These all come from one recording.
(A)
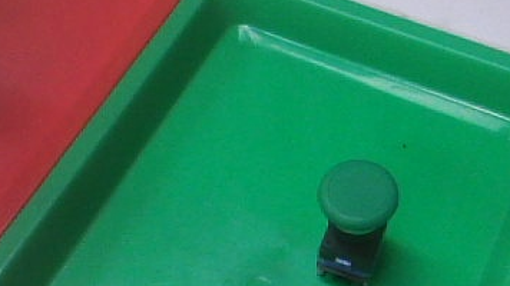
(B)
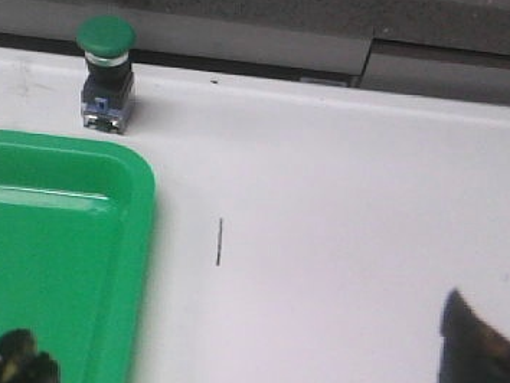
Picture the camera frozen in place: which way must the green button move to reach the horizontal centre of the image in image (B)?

right

